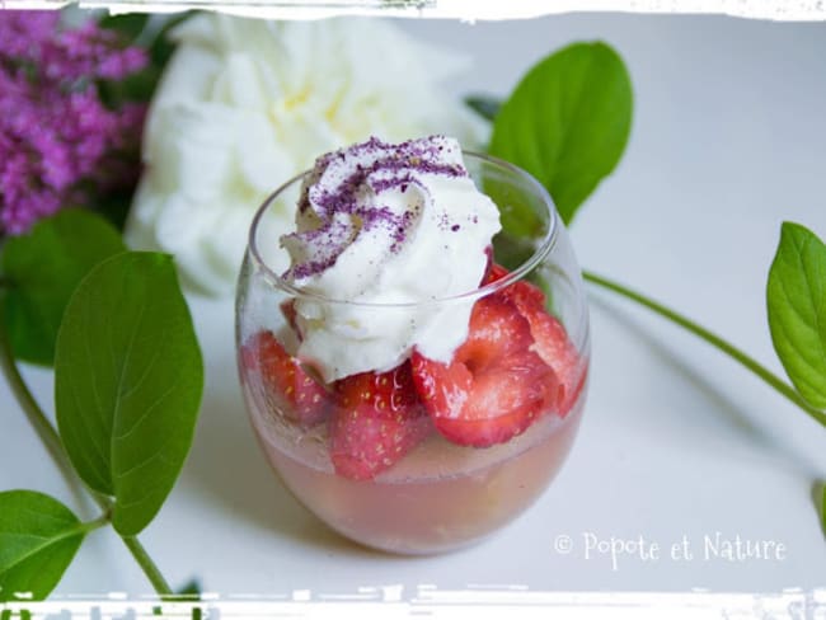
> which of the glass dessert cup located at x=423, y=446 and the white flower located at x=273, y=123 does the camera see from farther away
Looks like the white flower.
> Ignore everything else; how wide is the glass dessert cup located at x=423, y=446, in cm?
7.3 cm wide.
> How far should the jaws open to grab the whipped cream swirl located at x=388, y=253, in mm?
Somewhere near 52 mm.
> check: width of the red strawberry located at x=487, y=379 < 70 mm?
yes
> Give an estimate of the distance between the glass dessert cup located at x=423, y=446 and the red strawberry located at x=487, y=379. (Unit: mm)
Around 19 mm, point to point.
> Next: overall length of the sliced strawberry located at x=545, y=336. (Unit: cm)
Best guess, 3.3 cm.
